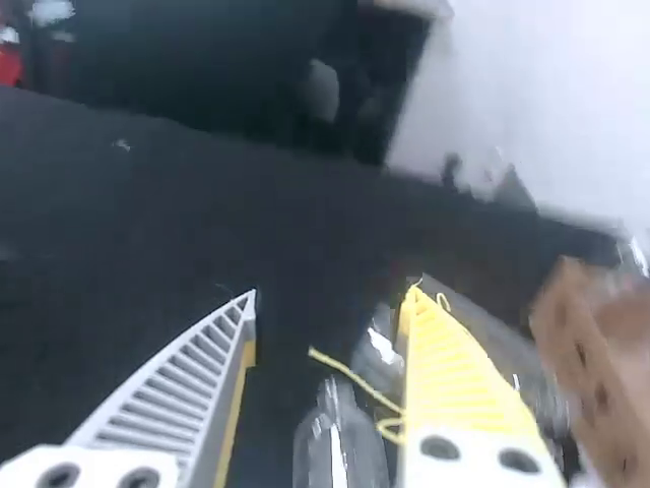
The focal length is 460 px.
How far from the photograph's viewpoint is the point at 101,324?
27.8 cm

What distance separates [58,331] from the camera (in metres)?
0.27

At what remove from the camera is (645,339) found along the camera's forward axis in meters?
0.33

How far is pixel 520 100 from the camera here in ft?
4.10

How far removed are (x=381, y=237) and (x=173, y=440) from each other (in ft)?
1.20

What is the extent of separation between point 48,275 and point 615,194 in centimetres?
96.7

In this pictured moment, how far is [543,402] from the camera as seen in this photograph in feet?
1.03

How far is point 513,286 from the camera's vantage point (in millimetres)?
423

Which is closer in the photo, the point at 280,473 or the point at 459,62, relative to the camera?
the point at 280,473

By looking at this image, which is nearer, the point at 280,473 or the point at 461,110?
the point at 280,473

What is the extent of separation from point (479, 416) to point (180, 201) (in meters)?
0.35

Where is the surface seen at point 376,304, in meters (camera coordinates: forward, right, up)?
(0.355, 0.049, -0.052)

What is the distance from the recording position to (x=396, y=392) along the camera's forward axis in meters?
0.29

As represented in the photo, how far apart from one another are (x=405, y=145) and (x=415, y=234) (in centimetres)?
130.9

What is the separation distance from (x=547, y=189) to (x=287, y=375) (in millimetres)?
1036

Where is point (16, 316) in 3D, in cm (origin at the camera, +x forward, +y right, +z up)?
(26.9, -17.2, -4.6)

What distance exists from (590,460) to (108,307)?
315 mm

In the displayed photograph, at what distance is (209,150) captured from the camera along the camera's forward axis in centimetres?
48.5

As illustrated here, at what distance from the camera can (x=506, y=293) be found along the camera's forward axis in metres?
0.41

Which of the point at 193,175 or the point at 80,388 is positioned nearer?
the point at 80,388

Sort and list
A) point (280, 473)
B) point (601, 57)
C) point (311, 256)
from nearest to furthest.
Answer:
point (280, 473) → point (311, 256) → point (601, 57)

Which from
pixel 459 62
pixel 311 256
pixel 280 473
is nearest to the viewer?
pixel 280 473

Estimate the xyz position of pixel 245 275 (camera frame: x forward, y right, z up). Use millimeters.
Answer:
(344, -50, -28)
